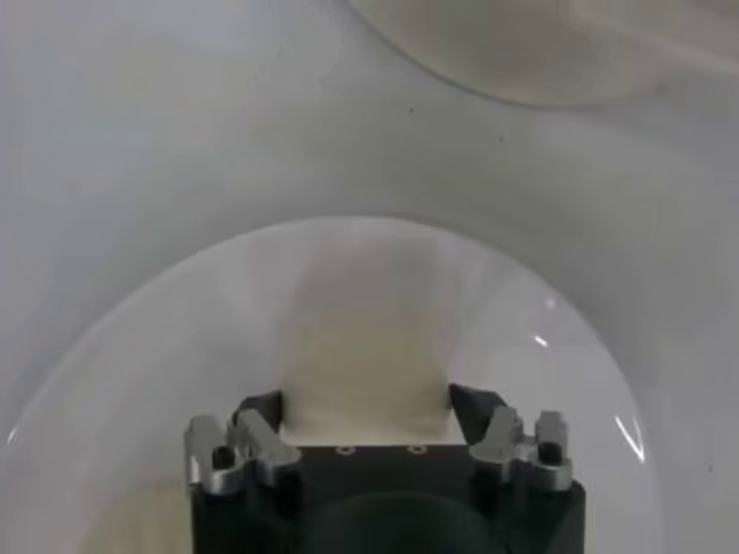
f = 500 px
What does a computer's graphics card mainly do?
It processes and produces the images shown on the screen.
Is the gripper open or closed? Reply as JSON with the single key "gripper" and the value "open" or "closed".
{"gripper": "open"}
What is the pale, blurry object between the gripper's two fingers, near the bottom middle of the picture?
a pale, bun-like item
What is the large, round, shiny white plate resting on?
a white surface
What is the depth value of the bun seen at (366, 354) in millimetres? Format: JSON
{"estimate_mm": 229}
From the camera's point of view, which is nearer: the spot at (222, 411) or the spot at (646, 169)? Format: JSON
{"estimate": "spot at (222, 411)"}
